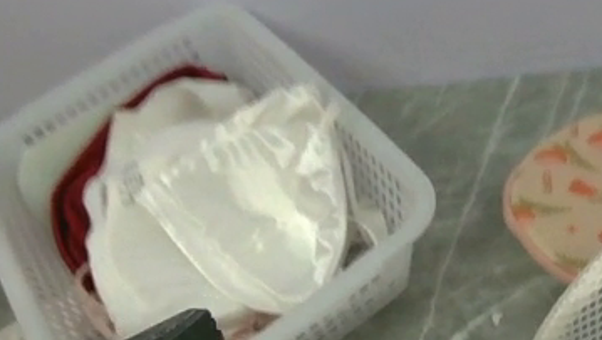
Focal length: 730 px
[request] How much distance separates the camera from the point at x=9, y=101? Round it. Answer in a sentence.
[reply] The image puts the point at x=9, y=101 at a depth of 85 cm.
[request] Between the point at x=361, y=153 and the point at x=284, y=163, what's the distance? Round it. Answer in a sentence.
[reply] The segment joining the point at x=361, y=153 and the point at x=284, y=163 has a length of 6 cm.
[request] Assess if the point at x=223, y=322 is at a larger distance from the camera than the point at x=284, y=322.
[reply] Yes.
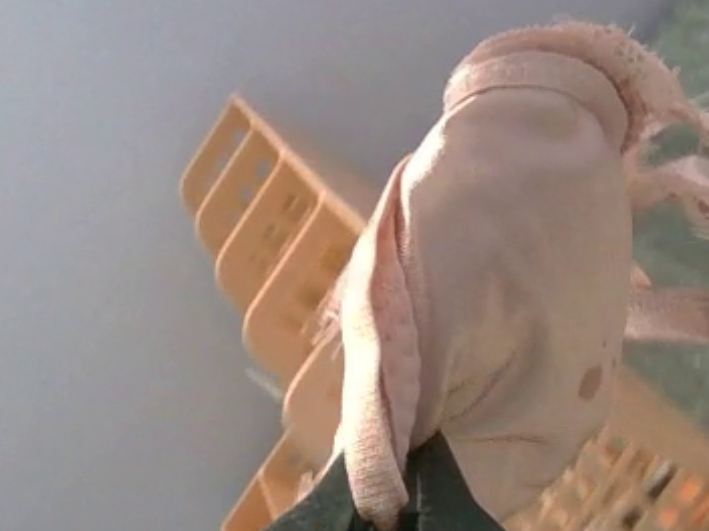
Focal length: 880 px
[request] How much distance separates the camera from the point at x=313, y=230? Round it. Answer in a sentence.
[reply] The image puts the point at x=313, y=230 at a depth of 41 cm.
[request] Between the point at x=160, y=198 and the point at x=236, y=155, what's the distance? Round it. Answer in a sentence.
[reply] The segment joining the point at x=160, y=198 and the point at x=236, y=155 has a length of 16 cm.
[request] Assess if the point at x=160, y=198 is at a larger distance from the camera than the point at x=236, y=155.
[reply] Yes.
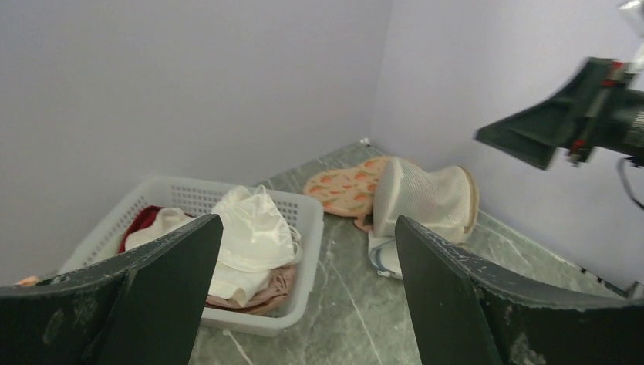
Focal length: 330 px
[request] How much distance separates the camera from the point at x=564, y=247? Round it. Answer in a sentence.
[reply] The image puts the point at x=564, y=247 at a depth of 73 cm.
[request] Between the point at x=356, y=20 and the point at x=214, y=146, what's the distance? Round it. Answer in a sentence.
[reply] The segment joining the point at x=356, y=20 and the point at x=214, y=146 has a length of 45 cm.
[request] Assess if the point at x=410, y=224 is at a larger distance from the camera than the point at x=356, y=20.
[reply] No.
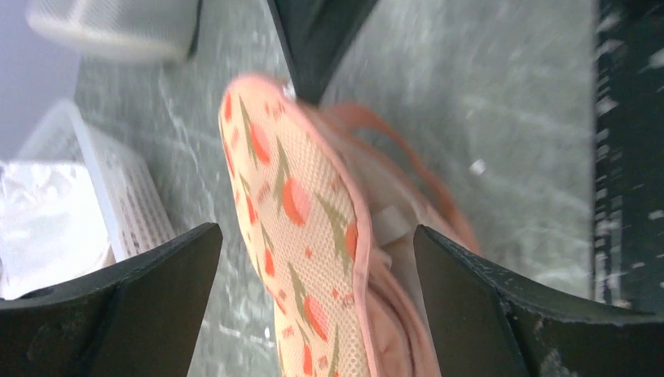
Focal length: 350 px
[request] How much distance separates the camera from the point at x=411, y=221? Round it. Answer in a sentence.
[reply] The image puts the point at x=411, y=221 at a depth of 21 cm.
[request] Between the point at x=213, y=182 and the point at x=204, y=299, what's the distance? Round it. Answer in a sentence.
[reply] The segment joining the point at x=213, y=182 and the point at x=204, y=299 has a length of 29 cm.
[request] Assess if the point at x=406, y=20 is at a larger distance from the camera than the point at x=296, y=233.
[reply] Yes.
